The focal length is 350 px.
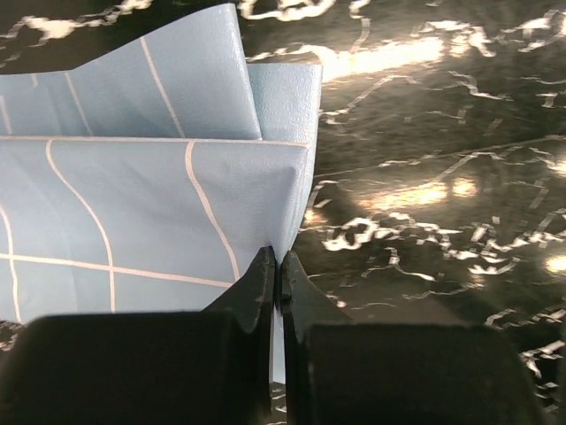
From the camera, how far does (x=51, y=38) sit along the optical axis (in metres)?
0.22

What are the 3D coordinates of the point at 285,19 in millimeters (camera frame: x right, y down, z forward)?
(1, -129, 225)

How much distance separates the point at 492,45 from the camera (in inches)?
9.23

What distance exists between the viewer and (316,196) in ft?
0.86

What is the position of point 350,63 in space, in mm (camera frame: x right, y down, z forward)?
(45, -104, 235)

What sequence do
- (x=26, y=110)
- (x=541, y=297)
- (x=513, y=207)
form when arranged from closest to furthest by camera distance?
(x=26, y=110) < (x=513, y=207) < (x=541, y=297)

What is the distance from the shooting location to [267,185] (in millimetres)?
129

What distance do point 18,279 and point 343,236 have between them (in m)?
0.25

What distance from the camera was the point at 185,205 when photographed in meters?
0.17

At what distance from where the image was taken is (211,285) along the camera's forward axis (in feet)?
0.62

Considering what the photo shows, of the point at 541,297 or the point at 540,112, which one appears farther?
the point at 541,297

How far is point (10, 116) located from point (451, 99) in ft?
0.99

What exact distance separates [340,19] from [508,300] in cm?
26.8

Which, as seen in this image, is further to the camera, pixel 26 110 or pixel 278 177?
pixel 26 110

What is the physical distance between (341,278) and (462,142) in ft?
0.46

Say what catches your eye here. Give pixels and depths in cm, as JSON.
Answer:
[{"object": "mat", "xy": [133, 204], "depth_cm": 18.9}]

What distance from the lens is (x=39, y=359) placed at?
31mm

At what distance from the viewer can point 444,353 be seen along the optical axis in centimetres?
3.2
